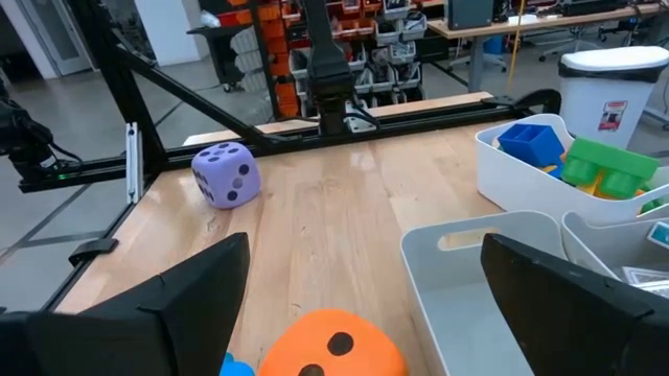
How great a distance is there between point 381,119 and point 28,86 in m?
7.149

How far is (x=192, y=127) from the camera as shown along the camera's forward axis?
3152mm

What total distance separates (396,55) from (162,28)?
165.92 inches

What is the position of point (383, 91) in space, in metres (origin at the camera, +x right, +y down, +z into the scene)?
(0.317, -0.666, 2.286)

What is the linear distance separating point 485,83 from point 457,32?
1.383 metres

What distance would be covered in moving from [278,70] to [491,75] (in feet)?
7.210

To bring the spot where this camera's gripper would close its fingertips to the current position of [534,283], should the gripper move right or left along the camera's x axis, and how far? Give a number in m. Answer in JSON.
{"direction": "right", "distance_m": 0.038}

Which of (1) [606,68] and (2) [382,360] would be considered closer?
(2) [382,360]

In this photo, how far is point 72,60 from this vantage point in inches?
202.32

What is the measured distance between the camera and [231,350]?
314 millimetres

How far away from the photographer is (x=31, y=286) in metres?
1.674

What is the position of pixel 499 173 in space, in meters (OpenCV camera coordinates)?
(0.198, -0.019, 0.408)

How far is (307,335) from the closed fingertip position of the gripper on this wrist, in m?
0.144

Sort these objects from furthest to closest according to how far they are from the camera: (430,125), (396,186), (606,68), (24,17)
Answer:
(24,17) > (606,68) > (430,125) > (396,186)

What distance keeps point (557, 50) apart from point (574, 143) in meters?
4.404

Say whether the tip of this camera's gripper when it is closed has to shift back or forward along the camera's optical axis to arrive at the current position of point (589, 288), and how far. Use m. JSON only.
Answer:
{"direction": "back", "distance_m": 0.041}

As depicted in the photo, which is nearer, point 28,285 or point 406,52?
point 28,285

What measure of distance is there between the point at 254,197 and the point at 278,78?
2260 millimetres

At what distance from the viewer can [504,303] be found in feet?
0.311

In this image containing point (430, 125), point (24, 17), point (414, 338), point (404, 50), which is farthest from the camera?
point (24, 17)

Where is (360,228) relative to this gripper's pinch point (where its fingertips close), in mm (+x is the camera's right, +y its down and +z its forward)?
(21, 32, 333)

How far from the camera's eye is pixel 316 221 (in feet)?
1.533

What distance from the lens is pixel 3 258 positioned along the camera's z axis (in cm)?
191.5

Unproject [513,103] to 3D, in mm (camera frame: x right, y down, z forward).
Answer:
(353, -171, 667)

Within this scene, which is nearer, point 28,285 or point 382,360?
point 382,360

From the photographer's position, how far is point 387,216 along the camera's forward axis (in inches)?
17.93

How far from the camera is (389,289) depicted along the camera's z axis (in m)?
0.350
